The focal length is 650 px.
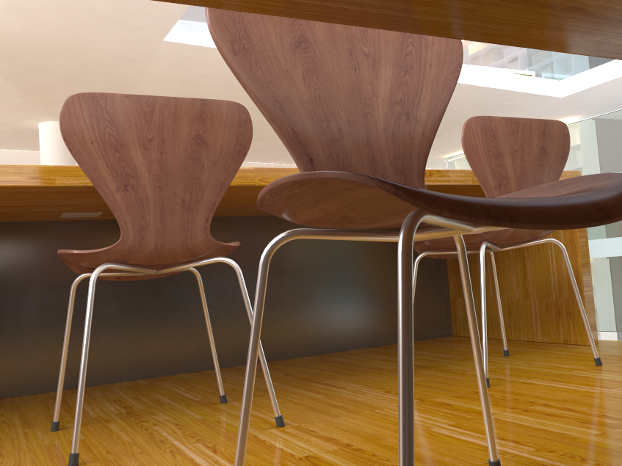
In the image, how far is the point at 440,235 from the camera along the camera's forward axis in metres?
0.69

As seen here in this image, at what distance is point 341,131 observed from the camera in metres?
0.84

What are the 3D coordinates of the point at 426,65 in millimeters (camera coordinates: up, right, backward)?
(239, 165, -932)

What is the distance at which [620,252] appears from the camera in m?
2.24

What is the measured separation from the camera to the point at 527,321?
246 cm

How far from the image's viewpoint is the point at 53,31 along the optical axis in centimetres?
598

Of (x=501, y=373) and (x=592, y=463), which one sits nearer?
(x=592, y=463)

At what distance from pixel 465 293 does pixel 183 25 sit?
618cm

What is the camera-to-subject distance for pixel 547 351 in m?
2.15

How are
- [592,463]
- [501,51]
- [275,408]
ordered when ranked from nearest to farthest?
[592,463]
[275,408]
[501,51]

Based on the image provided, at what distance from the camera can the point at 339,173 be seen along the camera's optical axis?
1.80 feet

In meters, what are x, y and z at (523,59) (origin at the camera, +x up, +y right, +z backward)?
(2.82, 3.45, -10.58)

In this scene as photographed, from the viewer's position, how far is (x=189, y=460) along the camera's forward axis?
45.4 inches

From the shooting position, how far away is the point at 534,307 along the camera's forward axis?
7.95 feet

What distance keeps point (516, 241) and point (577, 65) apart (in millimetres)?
7231

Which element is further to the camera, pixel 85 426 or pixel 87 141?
pixel 85 426

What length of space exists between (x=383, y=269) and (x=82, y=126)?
66.5 inches

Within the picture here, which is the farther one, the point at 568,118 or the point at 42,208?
the point at 568,118

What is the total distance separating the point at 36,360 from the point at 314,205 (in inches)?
69.9

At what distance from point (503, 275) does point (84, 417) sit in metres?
1.64

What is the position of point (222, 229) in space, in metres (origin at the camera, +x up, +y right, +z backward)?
(0.01, -0.33, -2.42)

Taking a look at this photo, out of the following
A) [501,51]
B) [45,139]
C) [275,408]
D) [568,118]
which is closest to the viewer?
[275,408]

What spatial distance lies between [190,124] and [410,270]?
0.92 meters
